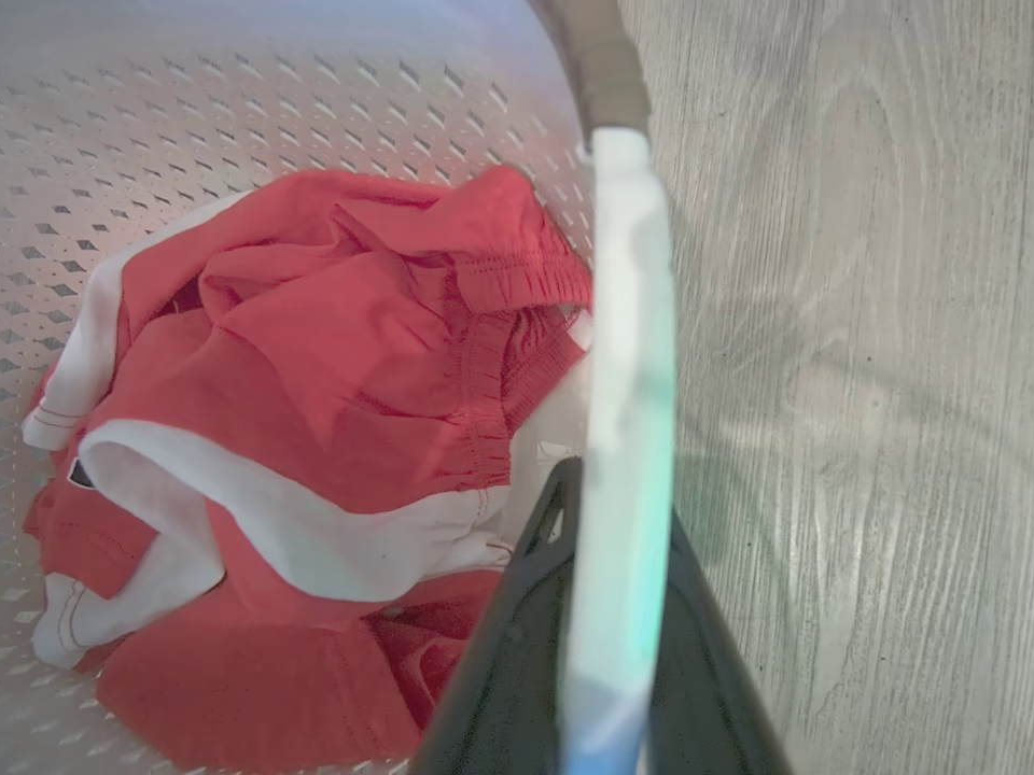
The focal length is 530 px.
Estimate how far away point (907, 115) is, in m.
0.218
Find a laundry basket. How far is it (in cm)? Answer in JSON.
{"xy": [112, 111], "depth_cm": 16.6}
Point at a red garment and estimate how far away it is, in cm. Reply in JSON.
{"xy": [333, 353], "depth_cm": 16.5}
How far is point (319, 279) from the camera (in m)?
0.167
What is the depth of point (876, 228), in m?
0.218
